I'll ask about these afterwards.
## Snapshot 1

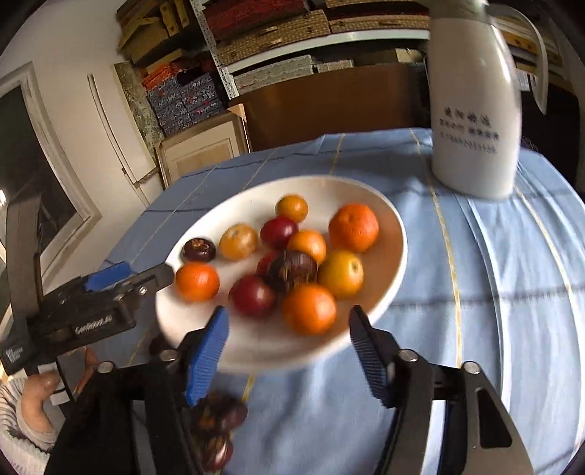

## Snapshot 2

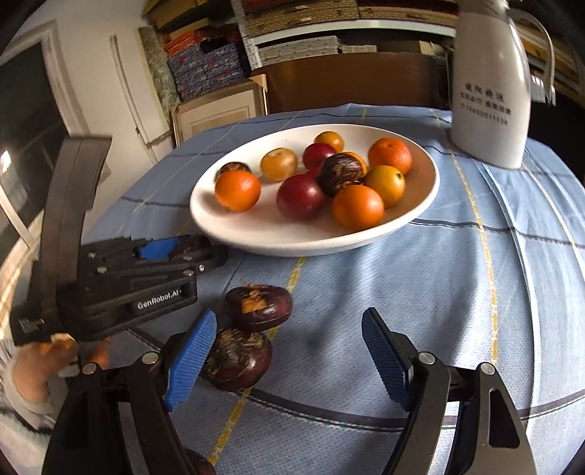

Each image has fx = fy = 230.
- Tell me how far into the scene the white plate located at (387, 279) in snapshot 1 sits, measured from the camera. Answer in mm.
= 157
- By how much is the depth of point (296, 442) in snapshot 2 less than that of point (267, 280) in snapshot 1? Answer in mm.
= 88
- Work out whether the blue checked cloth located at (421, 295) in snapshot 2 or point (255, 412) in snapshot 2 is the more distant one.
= blue checked cloth located at (421, 295) in snapshot 2
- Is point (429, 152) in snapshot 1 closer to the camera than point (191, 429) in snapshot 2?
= no
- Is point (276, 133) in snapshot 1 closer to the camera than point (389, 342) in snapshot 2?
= no
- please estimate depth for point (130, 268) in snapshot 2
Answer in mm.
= 117
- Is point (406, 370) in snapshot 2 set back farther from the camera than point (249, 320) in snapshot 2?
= no
